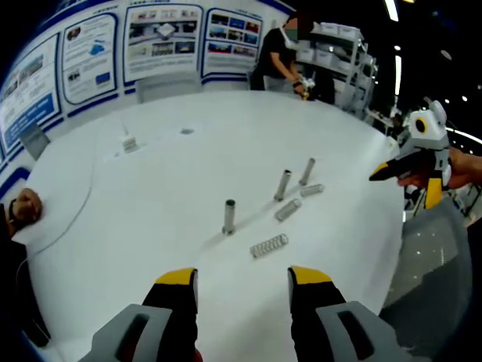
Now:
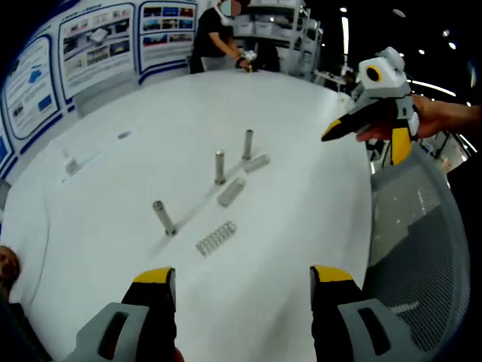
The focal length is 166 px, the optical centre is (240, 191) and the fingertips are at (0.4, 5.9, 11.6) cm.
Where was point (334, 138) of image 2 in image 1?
[379, 179]
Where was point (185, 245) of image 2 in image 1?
[239, 246]
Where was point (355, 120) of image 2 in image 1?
[399, 165]
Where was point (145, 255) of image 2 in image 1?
[197, 248]
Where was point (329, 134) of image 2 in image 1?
[376, 175]
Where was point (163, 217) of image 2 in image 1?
[229, 215]
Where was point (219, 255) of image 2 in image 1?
[268, 261]
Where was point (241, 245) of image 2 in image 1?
[289, 257]
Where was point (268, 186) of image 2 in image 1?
[319, 212]
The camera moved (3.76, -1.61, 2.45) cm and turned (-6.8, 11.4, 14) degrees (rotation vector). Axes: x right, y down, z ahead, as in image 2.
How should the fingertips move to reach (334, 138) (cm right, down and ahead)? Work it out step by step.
Match in image 1: (379, 179)
Lens distortion: too large to triangulate
Depth by eye ≈ 23.0 cm
Right of the camera ≈ 15.4 cm
Down from the camera ≈ -8.7 cm
Offset = (right, down, depth) − fingertips = (15.4, -8.7, 23.0) − (0.4, 5.9, 11.6) = (15.0, -14.6, 11.4) cm
Between the fingers? no
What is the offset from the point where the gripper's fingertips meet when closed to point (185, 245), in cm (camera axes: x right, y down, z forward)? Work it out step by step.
Match in image 1: (239, 246)
Lens distortion: too large to triangulate
Depth by eye ≈ 18.6 cm
Right of the camera ≈ -6.6 cm
Down from the camera ≈ 6.5 cm
Offset = (right, down, depth) − fingertips = (-6.6, 6.5, 18.6) − (0.4, 5.9, 11.6) = (-7.0, 0.6, 7.0) cm
Between the fingers? no
